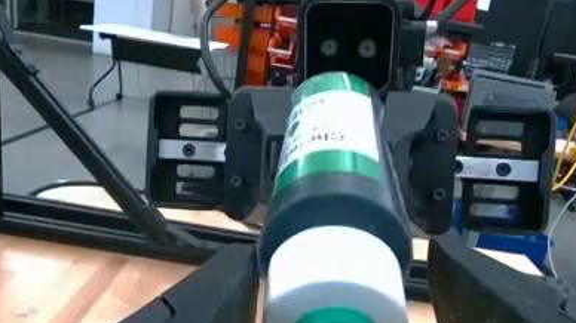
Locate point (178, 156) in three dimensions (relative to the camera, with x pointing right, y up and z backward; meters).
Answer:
(-0.050, 0.002, -0.223)

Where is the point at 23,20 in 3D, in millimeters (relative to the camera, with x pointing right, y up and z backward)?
(-2454, 1311, -4519)

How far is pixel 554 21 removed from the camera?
350.7 cm

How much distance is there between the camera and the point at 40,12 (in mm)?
4497

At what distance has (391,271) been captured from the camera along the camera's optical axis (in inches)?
3.22

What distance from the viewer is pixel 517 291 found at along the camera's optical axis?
74 mm

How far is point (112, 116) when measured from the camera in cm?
375.0

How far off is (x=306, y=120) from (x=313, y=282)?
5.8cm

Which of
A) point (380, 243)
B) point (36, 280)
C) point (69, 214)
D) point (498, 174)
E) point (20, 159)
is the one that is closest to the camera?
point (380, 243)

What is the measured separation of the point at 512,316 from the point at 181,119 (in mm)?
182

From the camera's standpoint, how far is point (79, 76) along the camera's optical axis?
4242 millimetres

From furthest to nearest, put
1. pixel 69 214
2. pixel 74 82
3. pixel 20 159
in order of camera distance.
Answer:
pixel 74 82
pixel 20 159
pixel 69 214

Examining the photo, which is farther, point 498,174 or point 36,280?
point 36,280

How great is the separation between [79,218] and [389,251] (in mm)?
584

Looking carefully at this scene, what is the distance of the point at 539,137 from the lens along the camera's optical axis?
0.207 m

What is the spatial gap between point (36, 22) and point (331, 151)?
5.157 m

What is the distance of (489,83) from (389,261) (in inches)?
83.54

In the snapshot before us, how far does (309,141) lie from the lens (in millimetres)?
114

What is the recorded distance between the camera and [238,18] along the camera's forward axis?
2.529 meters

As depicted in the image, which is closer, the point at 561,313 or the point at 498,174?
the point at 561,313

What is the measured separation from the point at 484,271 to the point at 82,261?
1.755ft

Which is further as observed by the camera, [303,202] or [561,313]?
[303,202]

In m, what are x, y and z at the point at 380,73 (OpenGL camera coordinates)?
(0.043, 0.041, -0.222)
